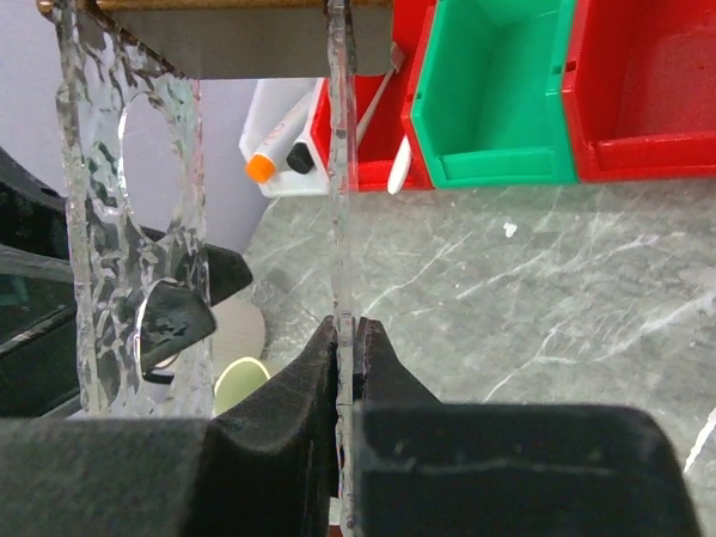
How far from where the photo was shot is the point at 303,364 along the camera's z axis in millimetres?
103

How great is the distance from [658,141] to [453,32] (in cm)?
19.6

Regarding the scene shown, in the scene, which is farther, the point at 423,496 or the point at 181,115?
the point at 181,115

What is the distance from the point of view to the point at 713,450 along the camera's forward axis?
282 millimetres

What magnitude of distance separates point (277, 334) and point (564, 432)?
541 millimetres

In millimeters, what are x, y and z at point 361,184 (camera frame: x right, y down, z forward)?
(4, -78, 485)

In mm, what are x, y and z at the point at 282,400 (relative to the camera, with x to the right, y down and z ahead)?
(-12, 21, 85)

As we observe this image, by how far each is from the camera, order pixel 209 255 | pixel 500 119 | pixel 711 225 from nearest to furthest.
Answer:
pixel 209 255, pixel 711 225, pixel 500 119

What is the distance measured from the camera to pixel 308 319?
21.12 inches

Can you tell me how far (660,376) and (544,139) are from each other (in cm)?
19.7

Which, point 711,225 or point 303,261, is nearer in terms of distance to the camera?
point 711,225

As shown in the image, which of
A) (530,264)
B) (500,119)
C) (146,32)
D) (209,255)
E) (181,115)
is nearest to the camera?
(146,32)

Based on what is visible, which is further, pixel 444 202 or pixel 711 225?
pixel 444 202

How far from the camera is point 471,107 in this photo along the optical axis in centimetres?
44.7

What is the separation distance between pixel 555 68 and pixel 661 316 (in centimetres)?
17.1

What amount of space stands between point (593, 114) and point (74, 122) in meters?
0.320

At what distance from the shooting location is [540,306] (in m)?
0.372

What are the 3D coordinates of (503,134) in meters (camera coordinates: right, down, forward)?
(0.124, -0.113, 0.433)

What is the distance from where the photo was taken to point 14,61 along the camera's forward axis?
18.34 inches

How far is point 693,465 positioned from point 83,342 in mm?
318

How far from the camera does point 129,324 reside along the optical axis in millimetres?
126

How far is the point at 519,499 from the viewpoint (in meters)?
0.030

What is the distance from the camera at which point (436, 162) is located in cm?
41.4
